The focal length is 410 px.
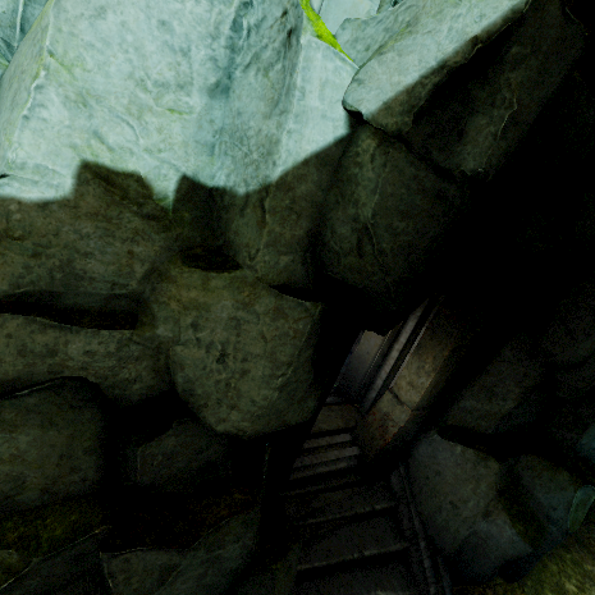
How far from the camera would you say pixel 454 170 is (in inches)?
108

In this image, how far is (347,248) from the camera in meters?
3.09

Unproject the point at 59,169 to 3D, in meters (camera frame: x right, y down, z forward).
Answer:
(-1.45, -0.79, 2.75)

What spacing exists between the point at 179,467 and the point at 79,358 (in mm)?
1429

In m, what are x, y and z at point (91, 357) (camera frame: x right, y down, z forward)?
(-1.50, 0.45, 3.21)

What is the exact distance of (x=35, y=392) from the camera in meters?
3.12

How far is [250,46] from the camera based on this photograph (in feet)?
9.53

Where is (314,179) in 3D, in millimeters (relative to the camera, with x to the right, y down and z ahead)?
(137, -855, 3007)

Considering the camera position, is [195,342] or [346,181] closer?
[346,181]

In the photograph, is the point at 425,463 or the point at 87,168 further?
the point at 425,463

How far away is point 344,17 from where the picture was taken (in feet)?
9.56

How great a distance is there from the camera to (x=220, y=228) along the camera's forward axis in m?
3.34

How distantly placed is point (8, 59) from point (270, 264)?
8.53 ft

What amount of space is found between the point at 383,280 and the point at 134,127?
200 centimetres

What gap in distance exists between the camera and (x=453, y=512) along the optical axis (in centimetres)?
685

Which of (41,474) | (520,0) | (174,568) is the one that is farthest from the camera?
(174,568)

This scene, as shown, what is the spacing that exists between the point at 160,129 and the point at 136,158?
253 mm

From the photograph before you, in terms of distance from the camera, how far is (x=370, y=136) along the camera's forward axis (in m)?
2.79

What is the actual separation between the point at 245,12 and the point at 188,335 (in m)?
2.30

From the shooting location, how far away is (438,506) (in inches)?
278

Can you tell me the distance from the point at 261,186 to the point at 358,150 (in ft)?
2.46

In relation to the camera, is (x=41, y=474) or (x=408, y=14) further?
(x=41, y=474)

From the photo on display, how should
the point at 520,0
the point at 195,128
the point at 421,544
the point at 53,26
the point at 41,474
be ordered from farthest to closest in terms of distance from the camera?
1. the point at 421,544
2. the point at 41,474
3. the point at 195,128
4. the point at 53,26
5. the point at 520,0
